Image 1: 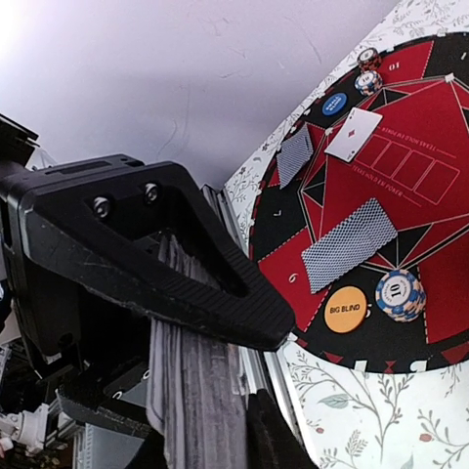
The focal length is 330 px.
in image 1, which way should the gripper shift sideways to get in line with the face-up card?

right

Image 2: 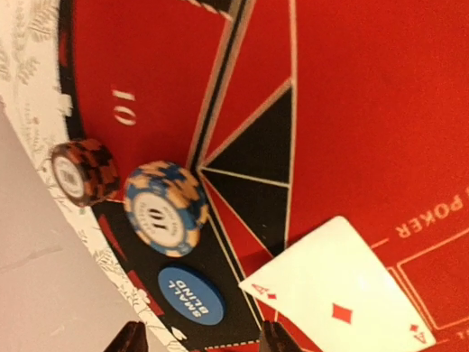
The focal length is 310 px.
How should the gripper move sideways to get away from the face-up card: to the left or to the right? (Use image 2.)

left

